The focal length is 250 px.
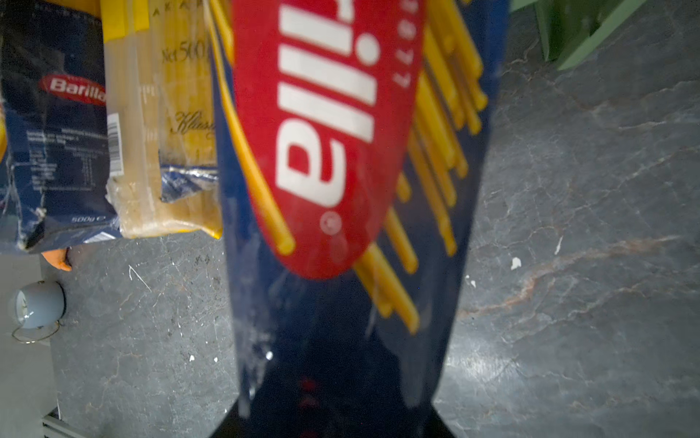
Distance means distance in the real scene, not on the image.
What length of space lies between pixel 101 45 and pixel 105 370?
0.577 meters

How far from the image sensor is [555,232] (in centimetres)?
20.6

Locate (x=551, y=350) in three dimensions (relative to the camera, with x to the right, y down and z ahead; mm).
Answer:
(188, 106, 211)

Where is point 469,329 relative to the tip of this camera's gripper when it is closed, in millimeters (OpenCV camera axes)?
(130, 49, 140)

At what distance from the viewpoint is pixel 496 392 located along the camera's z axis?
22.8 cm

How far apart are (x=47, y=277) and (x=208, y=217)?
701 mm

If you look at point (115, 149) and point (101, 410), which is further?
point (101, 410)

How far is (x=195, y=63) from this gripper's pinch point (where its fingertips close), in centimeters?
15.5

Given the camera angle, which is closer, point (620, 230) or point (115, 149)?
point (115, 149)

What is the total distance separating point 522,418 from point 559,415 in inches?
1.09

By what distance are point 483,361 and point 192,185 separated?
0.283 metres

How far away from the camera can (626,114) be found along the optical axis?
0.185 m

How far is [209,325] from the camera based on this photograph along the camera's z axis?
36.5cm

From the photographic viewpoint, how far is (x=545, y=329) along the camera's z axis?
212 millimetres

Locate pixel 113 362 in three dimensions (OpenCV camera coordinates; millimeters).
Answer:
(-426, 259, 471)

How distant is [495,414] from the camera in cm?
22.9

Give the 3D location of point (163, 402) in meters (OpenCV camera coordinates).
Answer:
(-0.292, 0.293, 0.418)

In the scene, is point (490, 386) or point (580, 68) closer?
point (580, 68)

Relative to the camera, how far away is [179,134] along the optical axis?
0.449ft

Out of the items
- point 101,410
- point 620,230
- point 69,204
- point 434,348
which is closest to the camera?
point 434,348

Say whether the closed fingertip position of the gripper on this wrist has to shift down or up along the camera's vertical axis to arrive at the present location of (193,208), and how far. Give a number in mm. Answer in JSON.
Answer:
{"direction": "up", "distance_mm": 57}

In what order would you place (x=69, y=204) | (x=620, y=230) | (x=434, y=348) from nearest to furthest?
(x=434, y=348), (x=69, y=204), (x=620, y=230)

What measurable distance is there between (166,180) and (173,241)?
0.958 feet

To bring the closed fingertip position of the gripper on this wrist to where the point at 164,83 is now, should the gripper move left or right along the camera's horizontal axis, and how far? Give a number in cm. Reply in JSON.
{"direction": "left", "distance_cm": 9.5}

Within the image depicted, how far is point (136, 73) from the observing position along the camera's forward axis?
0.511ft

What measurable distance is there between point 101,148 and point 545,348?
38.8cm

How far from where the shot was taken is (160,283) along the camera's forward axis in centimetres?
40.3
